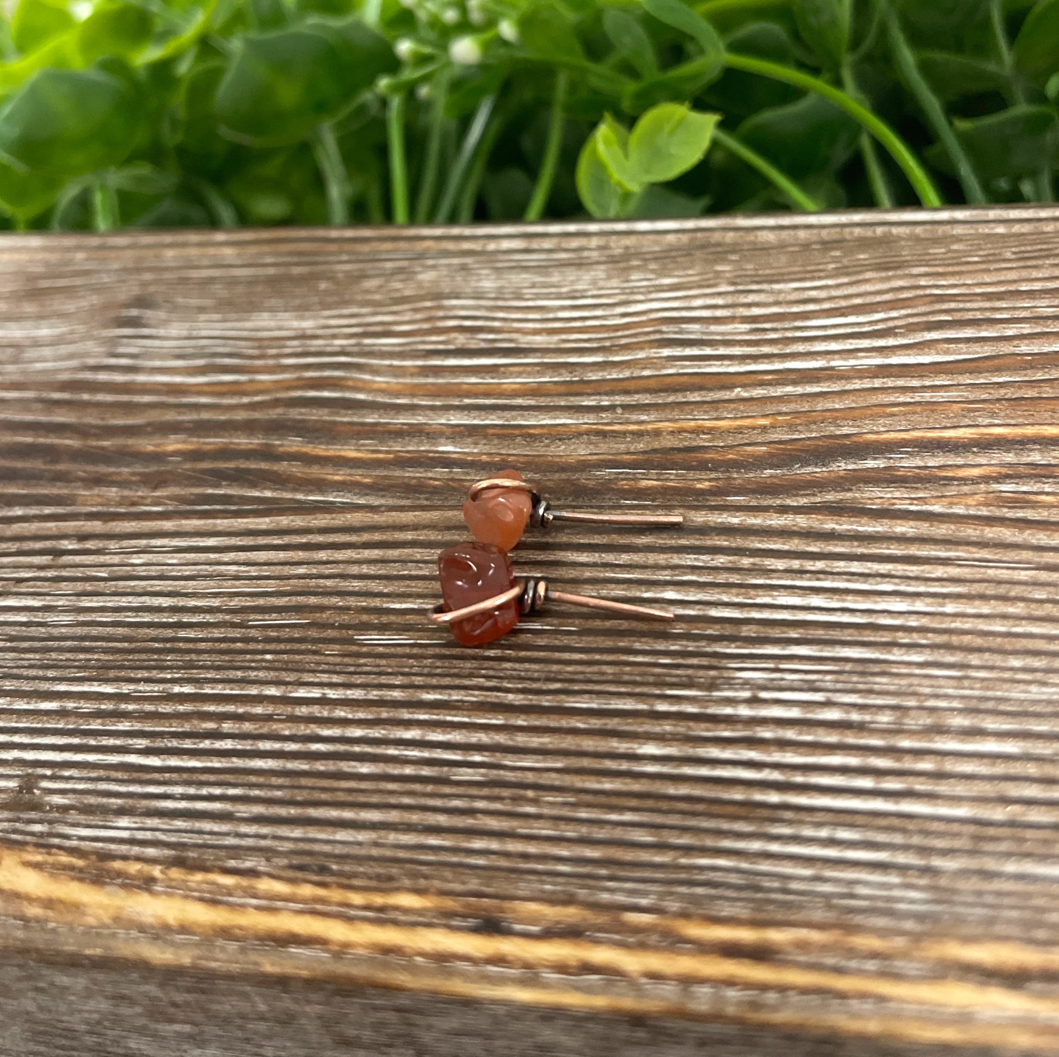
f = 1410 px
Operator: What is the true length of the copper earring post at (x=545, y=594), not its size in pixels, in cm? Answer in a sentence.
Robot: It's about 2.0cm long.
Operator: Estimate how far from the lens the carnelian gemstone chip at (x=478, y=586) is. Answer in cm. Tell me briefly.
Robot: Around 11.9cm.
